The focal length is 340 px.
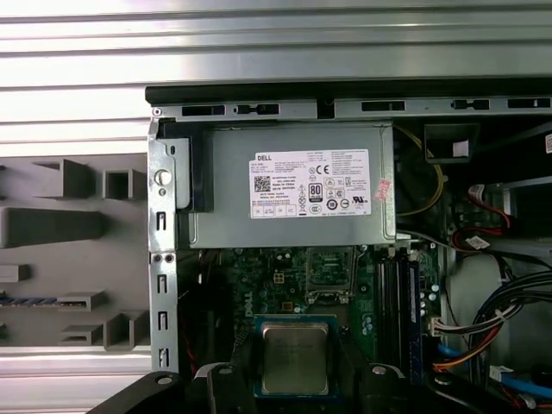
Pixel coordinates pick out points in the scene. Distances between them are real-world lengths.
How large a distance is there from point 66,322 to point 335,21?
449mm

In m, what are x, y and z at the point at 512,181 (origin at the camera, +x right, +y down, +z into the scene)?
(0.188, -0.024, 0.269)

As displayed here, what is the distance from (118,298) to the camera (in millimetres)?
371

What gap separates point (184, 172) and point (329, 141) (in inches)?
3.71

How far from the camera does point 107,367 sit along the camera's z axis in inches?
14.65

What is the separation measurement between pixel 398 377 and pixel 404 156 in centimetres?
30.4

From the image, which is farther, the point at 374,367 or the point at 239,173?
the point at 239,173

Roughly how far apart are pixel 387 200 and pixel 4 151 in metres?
0.418

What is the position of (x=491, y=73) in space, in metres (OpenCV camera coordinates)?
(0.243, -0.155, 0.381)

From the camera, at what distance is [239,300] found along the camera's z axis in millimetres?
360

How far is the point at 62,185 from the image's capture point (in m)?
0.335

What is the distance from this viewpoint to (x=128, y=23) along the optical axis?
38.5 centimetres

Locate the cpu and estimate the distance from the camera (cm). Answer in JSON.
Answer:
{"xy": [295, 358], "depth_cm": 14.9}

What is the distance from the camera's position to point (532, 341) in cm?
37.2

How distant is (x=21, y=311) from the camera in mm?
370

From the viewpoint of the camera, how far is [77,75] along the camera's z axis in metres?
0.384

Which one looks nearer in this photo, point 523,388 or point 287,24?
point 523,388

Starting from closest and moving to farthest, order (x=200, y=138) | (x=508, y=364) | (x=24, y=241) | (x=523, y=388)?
1. (x=200, y=138)
2. (x=24, y=241)
3. (x=523, y=388)
4. (x=508, y=364)
